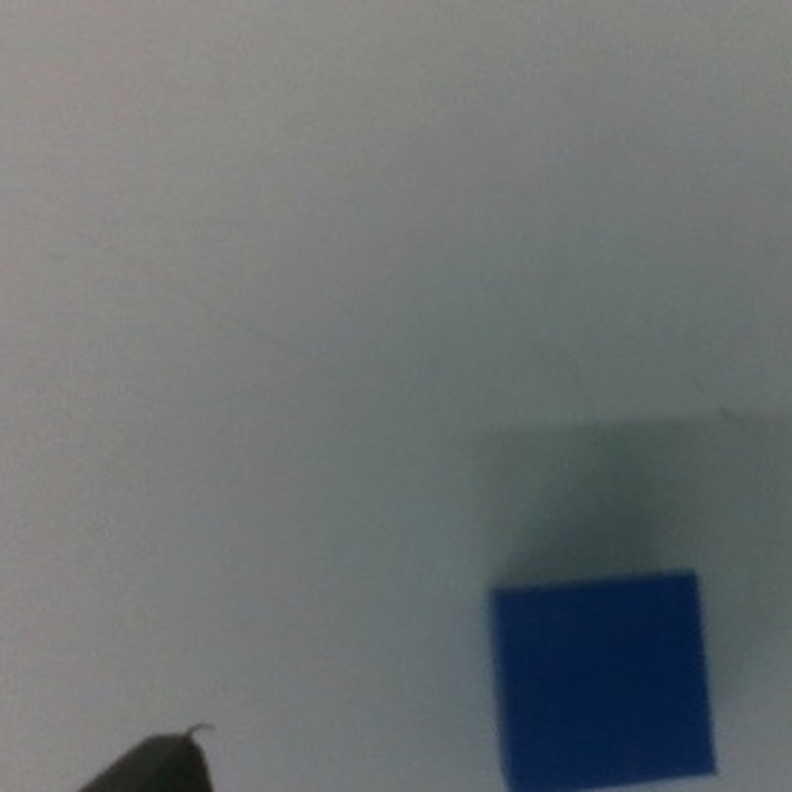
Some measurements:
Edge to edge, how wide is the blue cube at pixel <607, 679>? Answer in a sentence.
Edge to edge, the blue cube at pixel <607, 679> spans 0.048 meters.
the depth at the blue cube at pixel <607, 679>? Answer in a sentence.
The camera is separated from the blue cube at pixel <607, 679> by 0.302 meters.
